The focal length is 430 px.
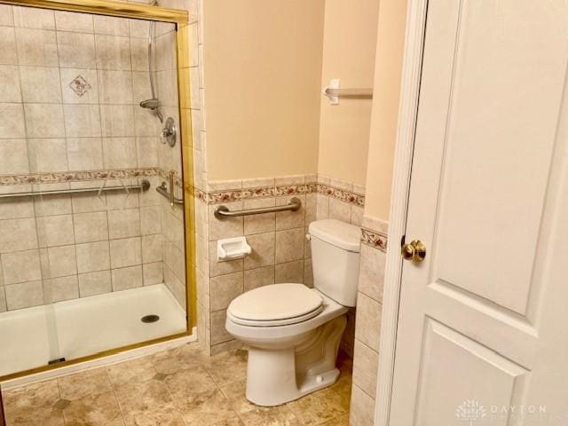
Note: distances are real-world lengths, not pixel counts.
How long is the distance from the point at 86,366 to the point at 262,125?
157 centimetres

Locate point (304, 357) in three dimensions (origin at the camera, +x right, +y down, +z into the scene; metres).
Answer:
(0.11, 0.73, 2.16)

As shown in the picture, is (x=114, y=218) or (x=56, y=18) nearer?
(x=56, y=18)

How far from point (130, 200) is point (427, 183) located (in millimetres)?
2120

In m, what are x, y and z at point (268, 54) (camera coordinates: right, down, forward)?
(-0.08, -0.82, 2.21)

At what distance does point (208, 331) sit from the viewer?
237 centimetres

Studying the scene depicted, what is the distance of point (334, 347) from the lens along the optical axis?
2215 mm

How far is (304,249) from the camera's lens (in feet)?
8.42

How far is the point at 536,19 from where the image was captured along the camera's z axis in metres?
1.00

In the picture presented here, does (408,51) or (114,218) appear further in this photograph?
(114,218)

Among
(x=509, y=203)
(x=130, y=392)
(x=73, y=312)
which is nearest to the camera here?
(x=509, y=203)

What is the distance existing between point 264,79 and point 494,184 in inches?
55.9

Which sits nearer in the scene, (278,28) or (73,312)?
(278,28)

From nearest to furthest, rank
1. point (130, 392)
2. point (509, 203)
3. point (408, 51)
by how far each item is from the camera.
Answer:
point (509, 203)
point (408, 51)
point (130, 392)

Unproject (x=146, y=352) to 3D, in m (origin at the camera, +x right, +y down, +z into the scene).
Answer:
(-0.77, 0.78, 2.39)

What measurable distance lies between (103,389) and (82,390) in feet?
0.32

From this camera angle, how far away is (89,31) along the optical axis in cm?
251

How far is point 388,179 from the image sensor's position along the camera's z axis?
1.51m

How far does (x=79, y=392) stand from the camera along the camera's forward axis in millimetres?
2061

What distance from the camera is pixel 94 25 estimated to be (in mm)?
2486

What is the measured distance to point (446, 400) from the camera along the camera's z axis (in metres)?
1.36

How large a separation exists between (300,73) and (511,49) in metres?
1.39

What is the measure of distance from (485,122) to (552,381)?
2.23 ft
